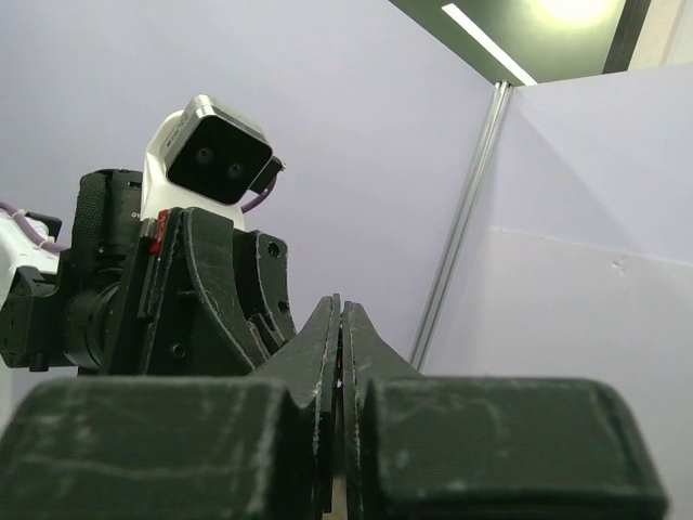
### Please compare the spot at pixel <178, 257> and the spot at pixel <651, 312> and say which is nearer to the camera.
the spot at pixel <178, 257>

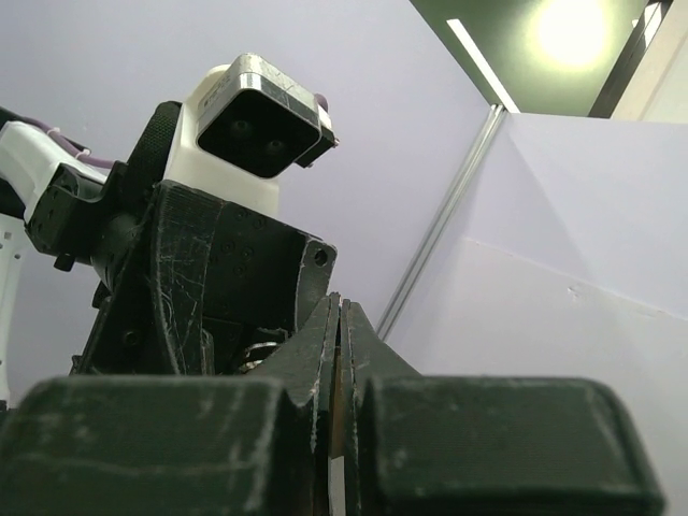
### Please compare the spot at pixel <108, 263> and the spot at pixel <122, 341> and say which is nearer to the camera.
the spot at pixel <122, 341>

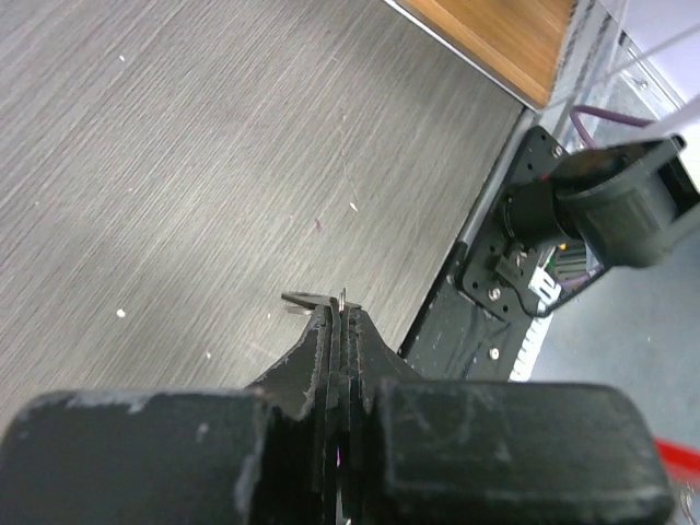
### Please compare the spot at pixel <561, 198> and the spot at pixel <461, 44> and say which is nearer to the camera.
the spot at pixel <561, 198>

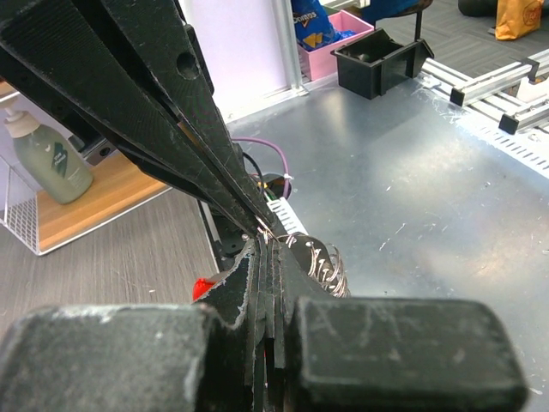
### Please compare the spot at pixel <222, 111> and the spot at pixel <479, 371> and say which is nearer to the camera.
the spot at pixel <479, 371>

